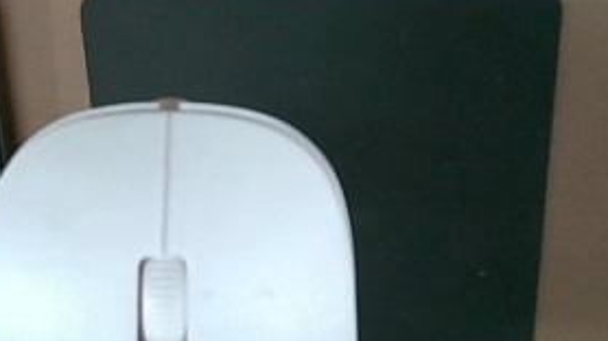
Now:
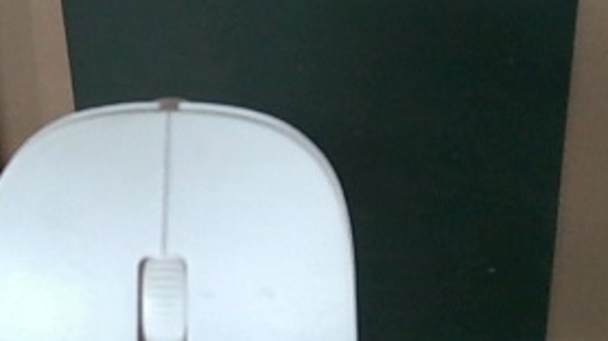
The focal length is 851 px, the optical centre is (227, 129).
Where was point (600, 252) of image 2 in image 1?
[583, 257]
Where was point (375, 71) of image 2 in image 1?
[372, 86]
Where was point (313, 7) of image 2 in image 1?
[315, 27]
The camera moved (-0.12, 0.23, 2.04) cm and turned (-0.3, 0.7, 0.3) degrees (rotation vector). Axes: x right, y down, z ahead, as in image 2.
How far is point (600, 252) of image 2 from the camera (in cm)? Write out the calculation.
Same point in image 1: (583, 257)
Lens distortion: small
With the camera's turn undone = (583, 257) rotated by (0.3, -0.7, -0.3) degrees = (571, 250)
Shift in x = 571 − 600 = -29 px
Pixels from centre = 571 − 227 = 344 px
Depth = (focal length × move right − pixels from centre × move ahead) / shift = (851 × (-0.12) − 344 × 2.04) / (-29) = (-102.12 − 701.76) / (-29) = -803.88 / (-29) = 27.7 cm
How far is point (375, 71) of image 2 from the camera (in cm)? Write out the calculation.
Same point in image 1: (372, 86)
Lens distortion: small
With the camera's turn undone = (372, 86) rotated by (0.3, -0.7, -0.3) degrees = (361, 81)
Shift in x = 361 − 375 = -14 px
Pixels from centre = 361 − 227 = 134 px
Depth = (focal length × move right − pixels from centre × move ahead) / shift = (851 × (-0.12) − 134 × 2.04) / (-14) = (-102.12 − 273.36) / (-14) = -375.48 / (-14) = 26.8 cm
